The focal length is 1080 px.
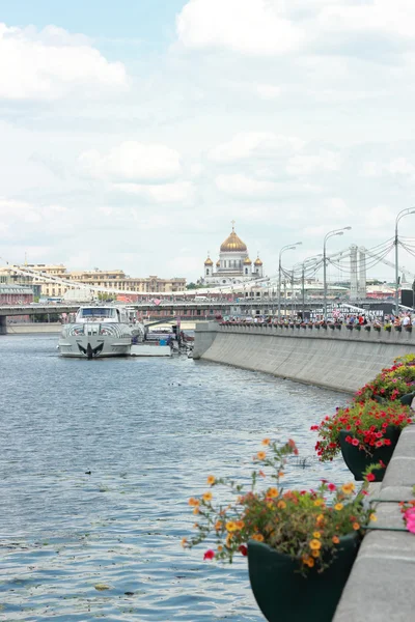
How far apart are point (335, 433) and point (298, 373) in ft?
160

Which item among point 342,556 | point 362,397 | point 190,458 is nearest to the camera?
point 342,556

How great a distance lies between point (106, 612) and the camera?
13.9m

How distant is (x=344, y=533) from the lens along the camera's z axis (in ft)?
26.9

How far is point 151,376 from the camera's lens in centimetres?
7506

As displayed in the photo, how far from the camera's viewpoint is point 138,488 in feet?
77.4

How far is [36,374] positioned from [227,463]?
175 feet

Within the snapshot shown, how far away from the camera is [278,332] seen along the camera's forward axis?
76812 mm

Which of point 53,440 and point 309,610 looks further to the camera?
point 53,440

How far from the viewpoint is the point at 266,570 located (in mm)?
8016

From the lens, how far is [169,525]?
1916cm

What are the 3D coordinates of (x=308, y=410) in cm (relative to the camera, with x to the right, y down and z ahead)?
(399, 391, 4247)

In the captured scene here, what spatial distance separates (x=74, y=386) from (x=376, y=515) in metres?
57.9

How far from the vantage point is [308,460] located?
2691cm

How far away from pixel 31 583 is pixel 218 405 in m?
32.6

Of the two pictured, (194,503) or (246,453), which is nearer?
(194,503)

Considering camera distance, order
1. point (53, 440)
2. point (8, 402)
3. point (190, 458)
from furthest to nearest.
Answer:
point (8, 402) > point (53, 440) > point (190, 458)

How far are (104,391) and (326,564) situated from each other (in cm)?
5324

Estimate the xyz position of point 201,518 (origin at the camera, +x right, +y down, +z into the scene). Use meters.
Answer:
(-0.10, 3.52, 18.20)

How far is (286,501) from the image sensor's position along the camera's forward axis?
324 inches

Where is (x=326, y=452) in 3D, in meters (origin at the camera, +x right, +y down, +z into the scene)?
(1.66, 1.97, 15.01)

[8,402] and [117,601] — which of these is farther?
[8,402]

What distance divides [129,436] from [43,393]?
2499 cm
